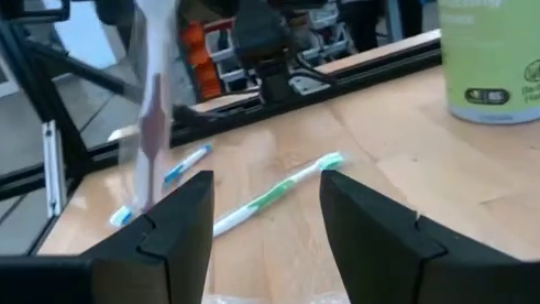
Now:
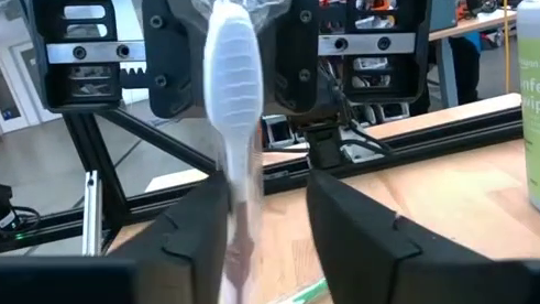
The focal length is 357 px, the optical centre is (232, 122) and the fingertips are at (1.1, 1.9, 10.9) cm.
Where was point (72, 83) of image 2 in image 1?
out of view
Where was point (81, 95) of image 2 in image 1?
[33, 9]
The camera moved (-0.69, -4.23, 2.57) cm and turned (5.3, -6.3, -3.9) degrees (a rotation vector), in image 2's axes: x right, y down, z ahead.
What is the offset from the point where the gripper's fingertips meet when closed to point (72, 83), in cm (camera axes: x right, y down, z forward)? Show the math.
Same point in image 1: out of view, so can't triangulate
Estimated depth ~ 18.1 cm
Right of the camera = (x - centre x) * depth / focal length = (72 - 232) * 18.1 / 357 = -8.1 cm
Down from the camera = (y - centre y) * depth / focal length = (83 - 122) * 18.1 / 357 = -2.0 cm
From the fingertips = (right, down, depth) - fingertips = (-8.1, -2.0, 18.1) - (1.1, 1.9, 10.9) = (-9.2, -3.9, 7.2) cm
Between the fingers? no
